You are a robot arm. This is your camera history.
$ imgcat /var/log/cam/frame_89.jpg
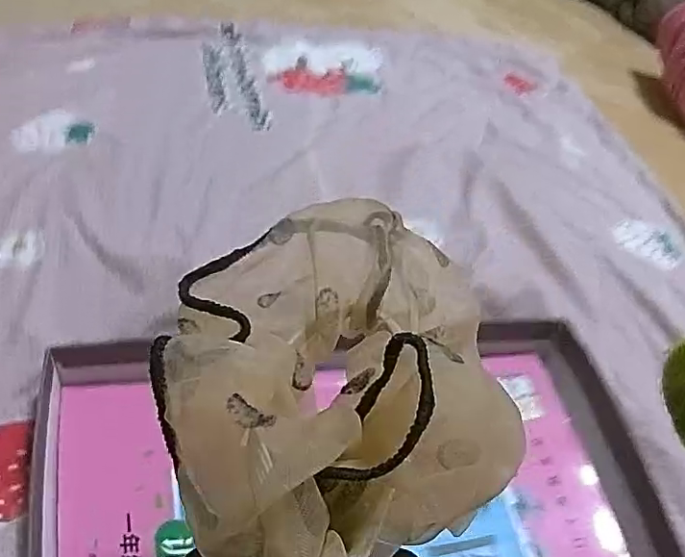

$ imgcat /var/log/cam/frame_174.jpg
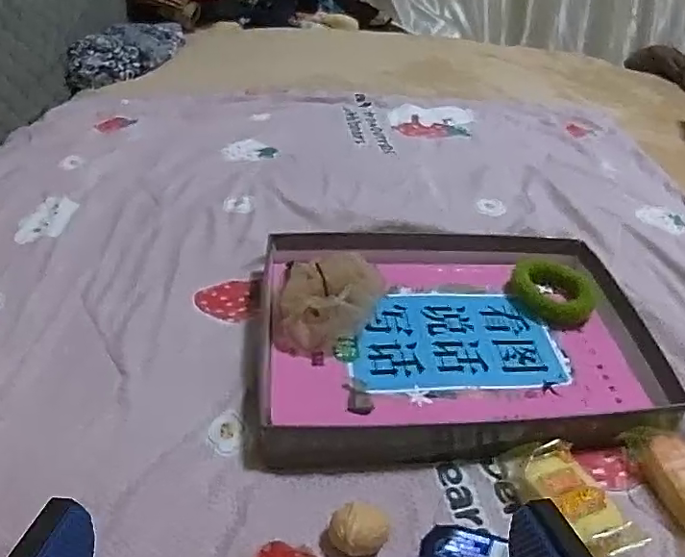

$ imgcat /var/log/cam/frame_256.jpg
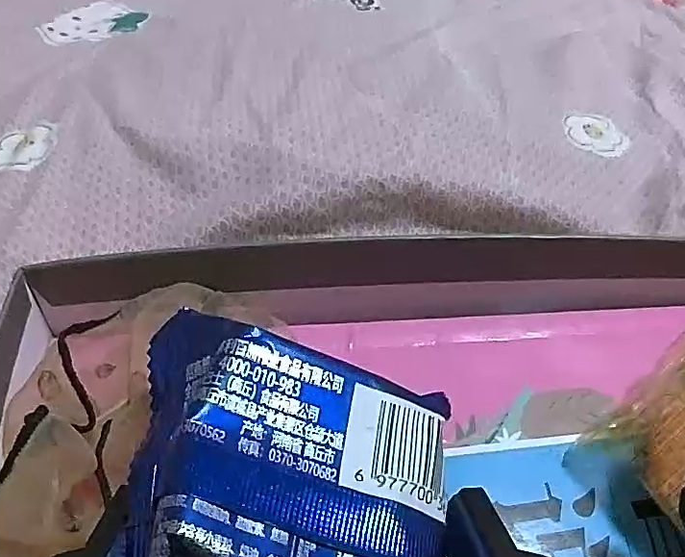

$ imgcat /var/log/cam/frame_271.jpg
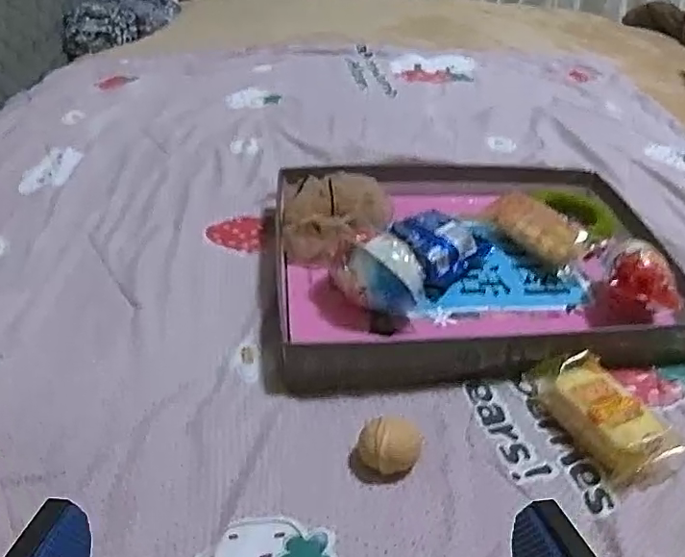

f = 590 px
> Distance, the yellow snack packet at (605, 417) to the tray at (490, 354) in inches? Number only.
3.3
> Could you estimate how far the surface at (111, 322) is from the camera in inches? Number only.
15.0
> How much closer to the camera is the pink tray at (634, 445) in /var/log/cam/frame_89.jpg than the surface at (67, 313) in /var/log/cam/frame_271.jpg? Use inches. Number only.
3.5
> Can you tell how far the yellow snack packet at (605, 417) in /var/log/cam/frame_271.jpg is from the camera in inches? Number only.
11.6
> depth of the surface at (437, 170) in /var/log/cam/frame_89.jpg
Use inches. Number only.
19.2
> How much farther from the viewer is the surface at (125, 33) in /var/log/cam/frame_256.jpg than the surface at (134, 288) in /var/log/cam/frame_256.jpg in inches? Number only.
6.1
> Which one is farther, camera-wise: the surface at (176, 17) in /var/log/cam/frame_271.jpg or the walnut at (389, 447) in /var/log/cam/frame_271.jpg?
surface at (176, 17) in /var/log/cam/frame_271.jpg
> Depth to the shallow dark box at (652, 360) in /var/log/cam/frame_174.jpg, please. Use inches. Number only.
16.6
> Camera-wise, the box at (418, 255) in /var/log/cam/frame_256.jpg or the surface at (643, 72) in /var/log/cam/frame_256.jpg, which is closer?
box at (418, 255) in /var/log/cam/frame_256.jpg
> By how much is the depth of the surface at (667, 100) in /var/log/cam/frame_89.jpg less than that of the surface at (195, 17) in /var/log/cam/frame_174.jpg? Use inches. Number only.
31.0
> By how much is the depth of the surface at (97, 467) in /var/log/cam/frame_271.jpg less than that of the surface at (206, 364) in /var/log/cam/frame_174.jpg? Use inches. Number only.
5.5
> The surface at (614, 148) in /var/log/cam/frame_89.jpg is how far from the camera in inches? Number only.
24.3
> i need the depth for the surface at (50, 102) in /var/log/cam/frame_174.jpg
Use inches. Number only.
41.7
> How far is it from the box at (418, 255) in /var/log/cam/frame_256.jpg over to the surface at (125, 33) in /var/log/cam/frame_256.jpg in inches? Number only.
9.9
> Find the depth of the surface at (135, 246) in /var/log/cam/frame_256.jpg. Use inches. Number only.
7.9
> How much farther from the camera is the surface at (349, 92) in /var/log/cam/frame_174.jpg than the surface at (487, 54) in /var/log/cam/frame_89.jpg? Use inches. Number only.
8.5
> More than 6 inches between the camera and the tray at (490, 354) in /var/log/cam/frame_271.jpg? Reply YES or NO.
YES
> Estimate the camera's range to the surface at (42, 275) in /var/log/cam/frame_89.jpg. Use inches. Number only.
13.0
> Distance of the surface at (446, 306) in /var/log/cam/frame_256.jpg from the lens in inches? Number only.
7.4
